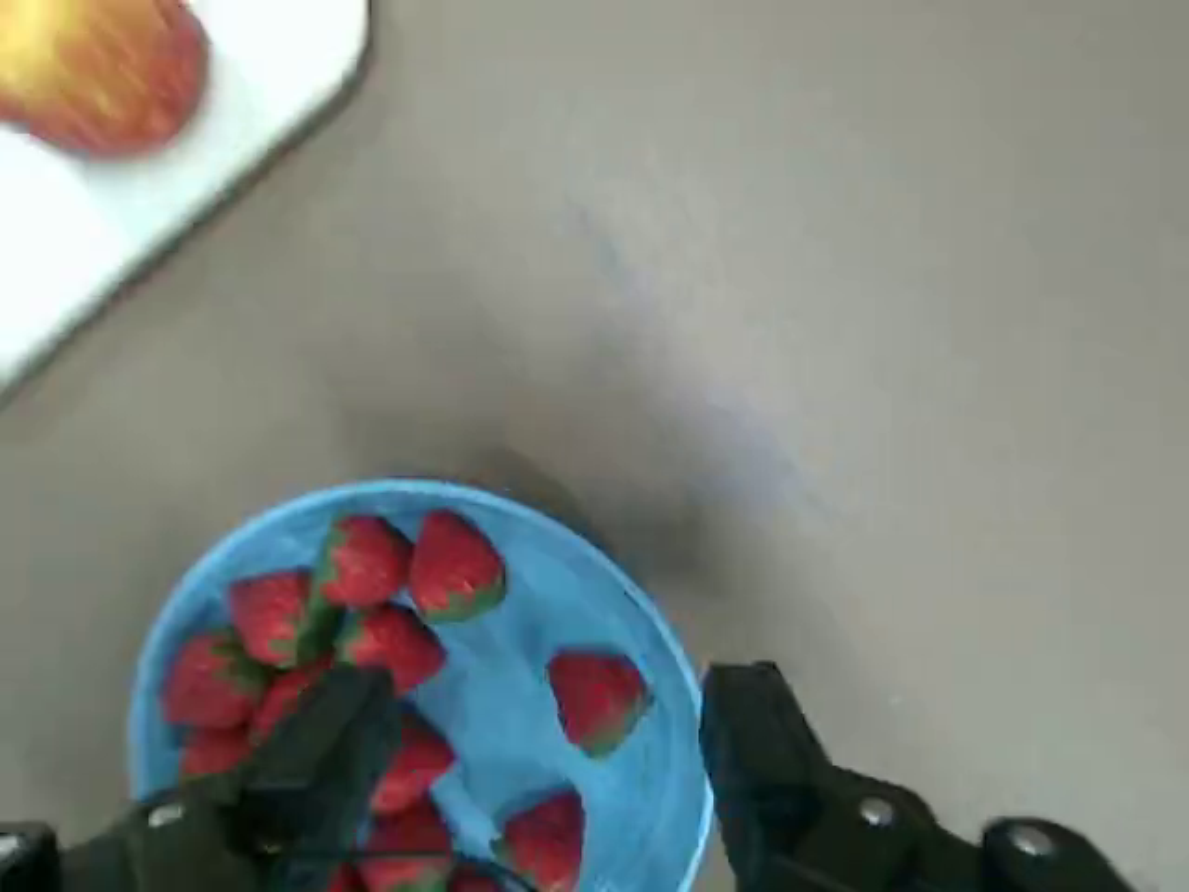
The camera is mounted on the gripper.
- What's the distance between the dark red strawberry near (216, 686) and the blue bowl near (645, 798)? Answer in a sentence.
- It's about 15 centimeters.
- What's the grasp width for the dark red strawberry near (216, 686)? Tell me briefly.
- The dark red strawberry near (216, 686): about 3 centimeters.
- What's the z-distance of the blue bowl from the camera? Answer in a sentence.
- Its depth is about 25 centimeters.
